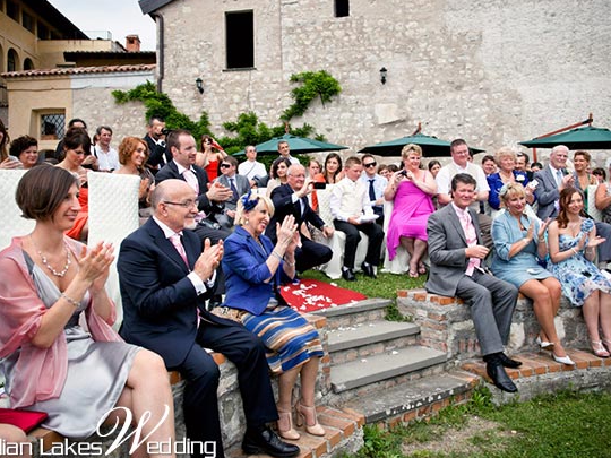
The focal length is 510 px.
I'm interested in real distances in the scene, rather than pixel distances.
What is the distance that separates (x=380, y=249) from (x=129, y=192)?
420cm

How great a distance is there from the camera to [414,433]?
427 centimetres

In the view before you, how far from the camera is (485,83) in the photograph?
45.5 ft

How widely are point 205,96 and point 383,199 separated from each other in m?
9.32

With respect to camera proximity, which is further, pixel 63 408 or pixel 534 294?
pixel 534 294

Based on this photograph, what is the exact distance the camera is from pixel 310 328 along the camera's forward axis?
3720mm

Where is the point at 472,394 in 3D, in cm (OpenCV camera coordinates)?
(163, 162, 498)

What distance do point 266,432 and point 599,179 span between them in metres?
8.85

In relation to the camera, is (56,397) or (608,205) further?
(608,205)

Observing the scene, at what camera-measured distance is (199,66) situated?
15.6 meters

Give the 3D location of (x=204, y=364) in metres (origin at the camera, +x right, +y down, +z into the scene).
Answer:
(-0.59, 0.79, 2.98)

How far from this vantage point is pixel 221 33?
50.3 feet

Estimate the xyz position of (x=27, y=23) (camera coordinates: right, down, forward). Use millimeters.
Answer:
(-14321, -10623, 26556)

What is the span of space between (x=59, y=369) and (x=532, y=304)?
15.8ft

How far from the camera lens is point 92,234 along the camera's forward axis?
14.4ft

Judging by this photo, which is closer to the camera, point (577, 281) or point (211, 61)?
point (577, 281)

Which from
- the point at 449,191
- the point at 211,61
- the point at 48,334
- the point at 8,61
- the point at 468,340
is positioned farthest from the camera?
the point at 8,61

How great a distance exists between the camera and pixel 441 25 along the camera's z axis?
14058 millimetres

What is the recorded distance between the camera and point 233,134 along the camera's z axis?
15.3m

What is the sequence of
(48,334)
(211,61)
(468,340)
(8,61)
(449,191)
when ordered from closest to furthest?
(48,334) → (468,340) → (449,191) → (211,61) → (8,61)

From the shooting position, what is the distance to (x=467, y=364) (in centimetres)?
532

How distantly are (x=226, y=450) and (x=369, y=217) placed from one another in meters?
4.67

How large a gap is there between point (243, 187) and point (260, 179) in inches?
86.7
